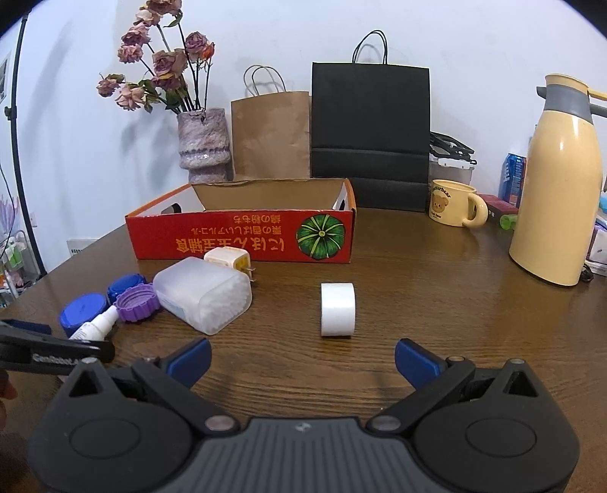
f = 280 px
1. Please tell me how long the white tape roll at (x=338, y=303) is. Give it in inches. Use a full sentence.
The span of the white tape roll at (x=338, y=303) along its longest direction is 1.7 in.
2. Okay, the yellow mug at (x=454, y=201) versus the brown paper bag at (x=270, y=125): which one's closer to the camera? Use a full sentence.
Between the yellow mug at (x=454, y=201) and the brown paper bag at (x=270, y=125), the one closer to the camera is the yellow mug.
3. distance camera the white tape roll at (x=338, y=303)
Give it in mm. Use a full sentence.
The depth of the white tape roll at (x=338, y=303) is 212 mm.
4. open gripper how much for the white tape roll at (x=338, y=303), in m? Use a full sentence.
The estimated width of the white tape roll at (x=338, y=303) is 0.026 m.
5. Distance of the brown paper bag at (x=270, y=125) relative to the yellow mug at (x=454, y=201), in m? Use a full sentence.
Measured point to point, the yellow mug at (x=454, y=201) and the brown paper bag at (x=270, y=125) are 0.437 m apart.
